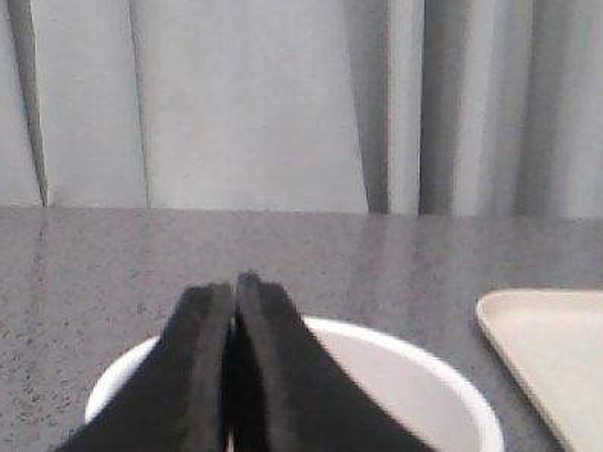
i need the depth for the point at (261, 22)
approximately 0.599 metres
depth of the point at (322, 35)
approximately 0.605 metres
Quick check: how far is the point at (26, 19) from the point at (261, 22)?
approximately 0.195 metres
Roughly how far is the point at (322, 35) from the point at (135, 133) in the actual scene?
approximately 0.177 metres
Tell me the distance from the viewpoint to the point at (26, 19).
approximately 0.591 metres
